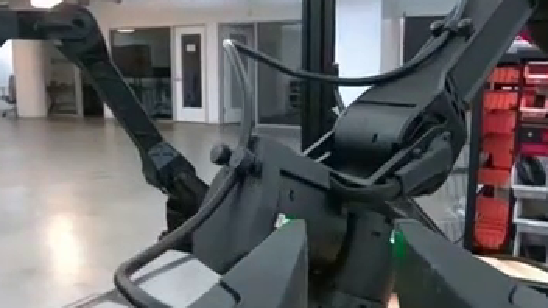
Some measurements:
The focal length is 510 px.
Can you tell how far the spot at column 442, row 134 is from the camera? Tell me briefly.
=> The estimated depth of the spot at column 442, row 134 from the camera is 29.8 cm.
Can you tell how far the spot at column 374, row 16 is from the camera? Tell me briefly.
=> The estimated depth of the spot at column 374, row 16 from the camera is 518.8 cm.
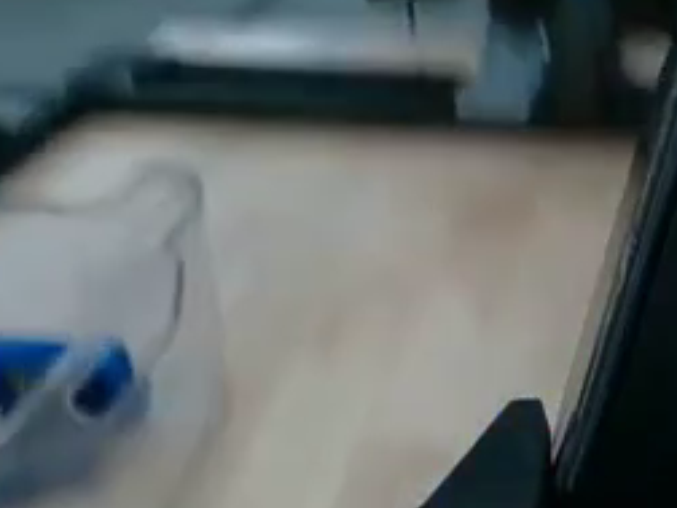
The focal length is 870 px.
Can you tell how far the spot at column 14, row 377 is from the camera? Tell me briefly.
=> The estimated depth of the spot at column 14, row 377 from the camera is 40.5 cm.
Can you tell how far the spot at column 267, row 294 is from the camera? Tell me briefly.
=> The estimated depth of the spot at column 267, row 294 from the camera is 47.6 cm.
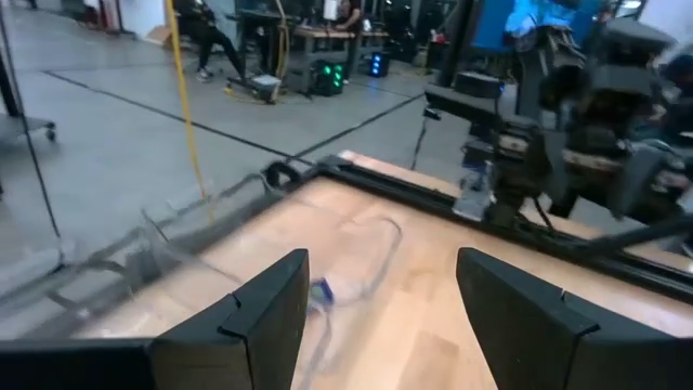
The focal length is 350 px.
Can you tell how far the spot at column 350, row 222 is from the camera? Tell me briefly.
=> The estimated depth of the spot at column 350, row 222 from the camera is 60.1 cm.
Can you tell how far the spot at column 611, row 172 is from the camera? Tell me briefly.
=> The estimated depth of the spot at column 611, row 172 from the camera is 34.9 cm.
